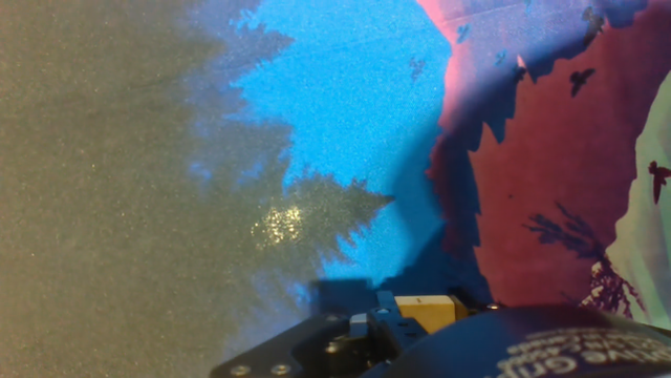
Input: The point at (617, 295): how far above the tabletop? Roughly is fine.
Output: 0cm.
